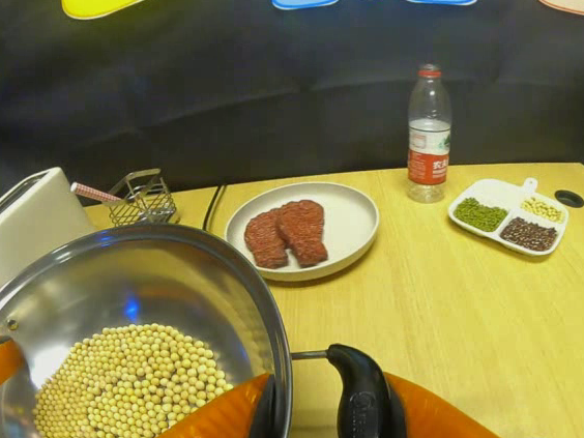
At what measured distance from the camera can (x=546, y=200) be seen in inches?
15.48

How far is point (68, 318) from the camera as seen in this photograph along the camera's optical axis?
233mm

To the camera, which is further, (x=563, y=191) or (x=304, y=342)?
(x=563, y=191)

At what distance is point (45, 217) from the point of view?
0.376 metres

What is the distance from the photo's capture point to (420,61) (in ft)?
1.521

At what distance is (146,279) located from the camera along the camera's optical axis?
0.786ft

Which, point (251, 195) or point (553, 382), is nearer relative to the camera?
point (553, 382)

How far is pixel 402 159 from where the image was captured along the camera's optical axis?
1.885ft

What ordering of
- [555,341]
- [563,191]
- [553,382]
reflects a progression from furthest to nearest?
[563,191], [555,341], [553,382]

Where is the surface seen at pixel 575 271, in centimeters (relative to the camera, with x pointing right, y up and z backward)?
(34.0, -6.5, -28.6)

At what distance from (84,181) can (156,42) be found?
350 millimetres

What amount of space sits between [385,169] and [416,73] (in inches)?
8.26

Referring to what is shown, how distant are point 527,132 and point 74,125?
865 mm

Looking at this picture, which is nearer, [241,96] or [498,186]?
[498,186]

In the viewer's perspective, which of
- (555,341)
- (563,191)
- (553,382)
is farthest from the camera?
(563,191)

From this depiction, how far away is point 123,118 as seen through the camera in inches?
21.06

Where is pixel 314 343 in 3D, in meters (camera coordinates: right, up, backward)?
(0.020, -0.138, -0.303)

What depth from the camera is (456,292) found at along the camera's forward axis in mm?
317

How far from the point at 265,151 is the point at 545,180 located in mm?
513

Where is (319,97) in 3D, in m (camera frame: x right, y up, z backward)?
(0.042, 0.231, -0.522)

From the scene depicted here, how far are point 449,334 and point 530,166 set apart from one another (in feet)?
1.520

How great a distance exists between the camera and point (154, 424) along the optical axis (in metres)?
0.163

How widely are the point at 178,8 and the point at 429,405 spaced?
0.635 metres
